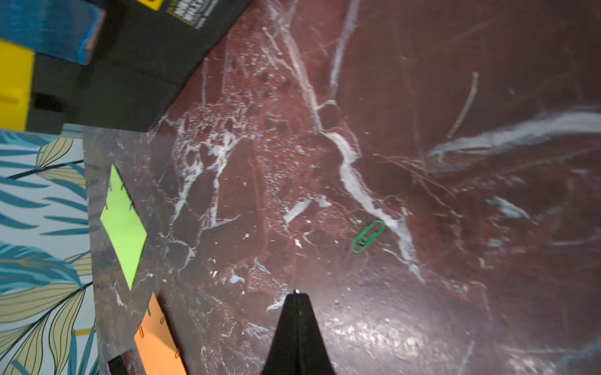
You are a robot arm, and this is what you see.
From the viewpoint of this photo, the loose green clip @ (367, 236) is 15.1 centimetres away.
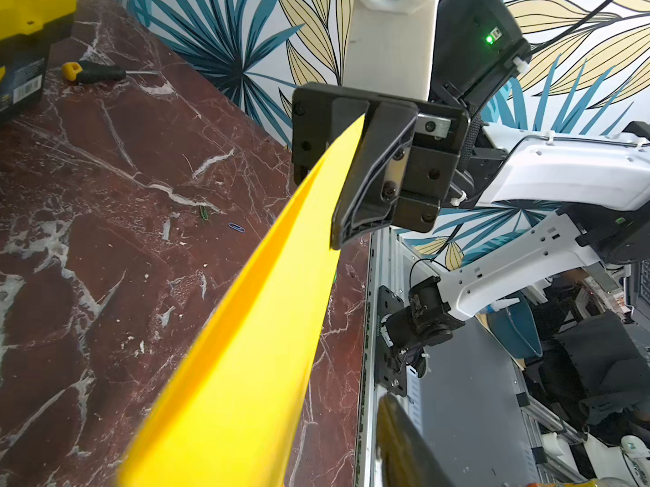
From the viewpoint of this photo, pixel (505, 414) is 73.6 centimetres away.
